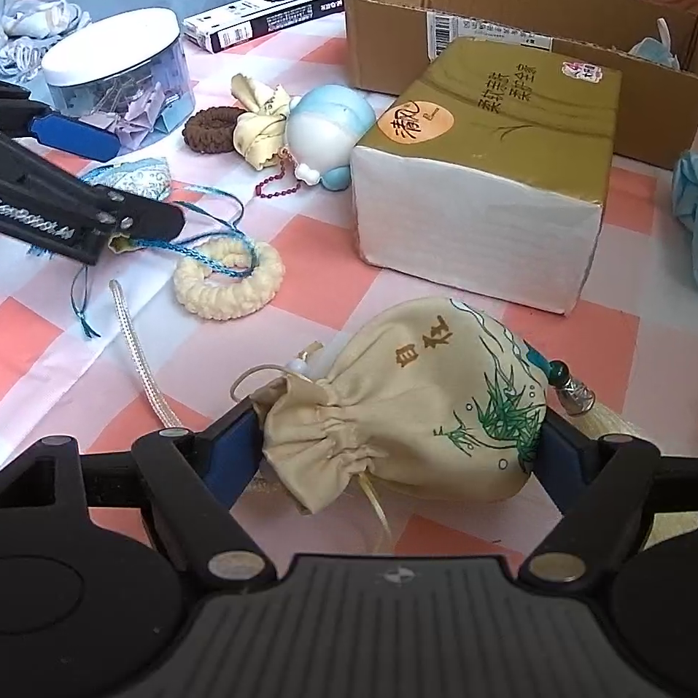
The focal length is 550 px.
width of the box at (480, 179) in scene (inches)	4
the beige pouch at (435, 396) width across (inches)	2
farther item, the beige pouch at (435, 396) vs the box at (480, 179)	box
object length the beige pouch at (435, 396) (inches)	3
